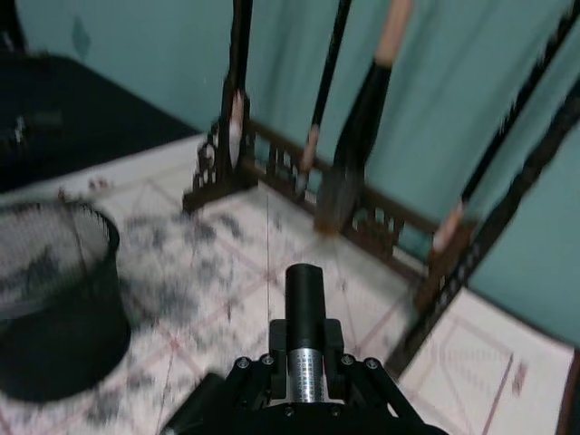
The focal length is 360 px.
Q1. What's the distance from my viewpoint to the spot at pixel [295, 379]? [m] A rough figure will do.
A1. The camera is 0.15 metres from the spot at pixel [295, 379].

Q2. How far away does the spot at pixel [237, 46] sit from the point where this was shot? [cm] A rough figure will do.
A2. Approximately 29 centimetres.

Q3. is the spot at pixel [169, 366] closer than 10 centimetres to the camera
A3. nope

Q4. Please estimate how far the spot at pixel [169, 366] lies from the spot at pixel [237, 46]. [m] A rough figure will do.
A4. Looks like 0.25 metres.

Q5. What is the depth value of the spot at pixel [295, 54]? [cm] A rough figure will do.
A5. Maybe 40 centimetres.

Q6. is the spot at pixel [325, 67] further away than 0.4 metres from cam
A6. nope

